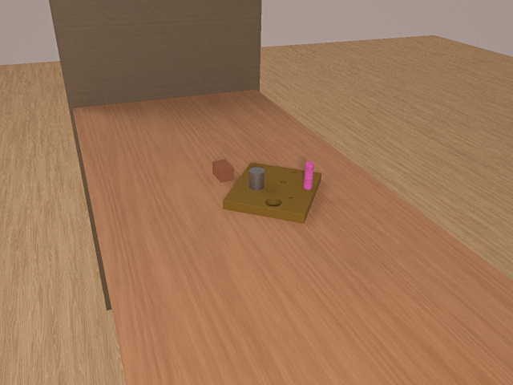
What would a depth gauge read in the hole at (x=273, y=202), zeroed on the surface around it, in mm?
14 mm
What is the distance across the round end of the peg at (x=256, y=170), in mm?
29 mm
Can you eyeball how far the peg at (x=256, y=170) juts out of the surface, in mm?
34 mm
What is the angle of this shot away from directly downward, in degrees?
60 degrees
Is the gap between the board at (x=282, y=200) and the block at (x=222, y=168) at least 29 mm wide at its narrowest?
no
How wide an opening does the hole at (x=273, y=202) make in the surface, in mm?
30 mm
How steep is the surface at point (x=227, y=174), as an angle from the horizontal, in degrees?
89 degrees
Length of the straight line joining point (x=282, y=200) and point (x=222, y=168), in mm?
157 mm
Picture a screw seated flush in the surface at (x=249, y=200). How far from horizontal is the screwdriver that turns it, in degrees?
89 degrees
